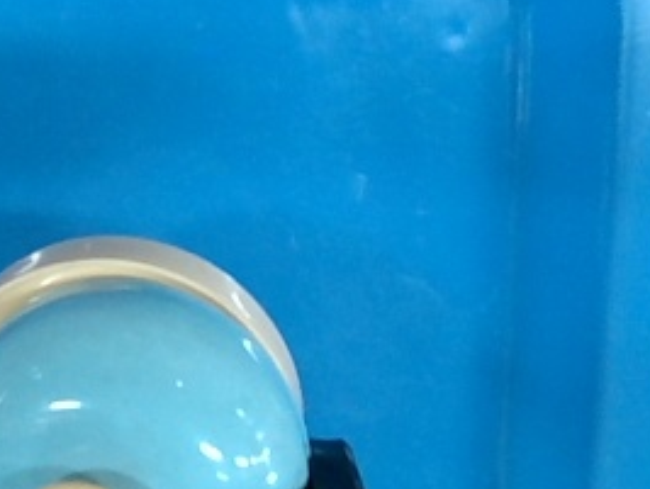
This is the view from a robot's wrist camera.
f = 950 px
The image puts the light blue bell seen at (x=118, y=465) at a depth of 12.6cm.
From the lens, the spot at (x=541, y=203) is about 20.3cm away.
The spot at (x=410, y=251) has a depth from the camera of 21.2cm.
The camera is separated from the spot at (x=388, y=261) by 21.2cm.
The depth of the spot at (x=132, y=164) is 20.2cm.
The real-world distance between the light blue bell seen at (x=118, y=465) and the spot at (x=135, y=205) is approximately 8.9cm.
